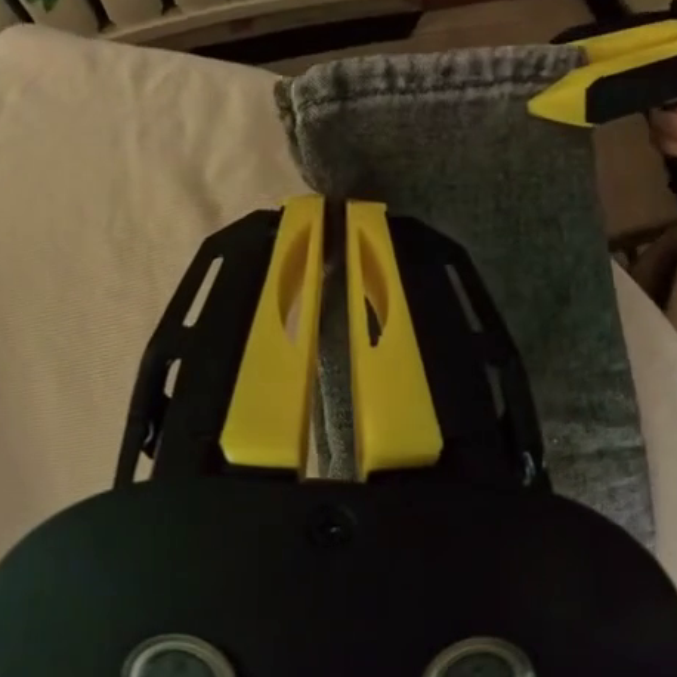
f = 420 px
Query: What distance is the spot at column 101, row 240 from the camera at?
Result: 20.4 centimeters
Query: What distance is the spot at column 101, row 194 from the camera at?
Result: 20.2 centimeters
Query: What distance is the spot at column 92, row 241 from the camera at?
Result: 20.3 centimeters
Query: What distance is the spot at column 126, row 365 from the camera at?
Result: 21.1 centimeters
Query: What distance is the spot at column 70, row 229 from the camera at?
Result: 20.1 centimeters
Query: How far do you reckon the spot at column 101, row 240 is from the spot at column 92, row 241?
Result: 0.6 centimeters
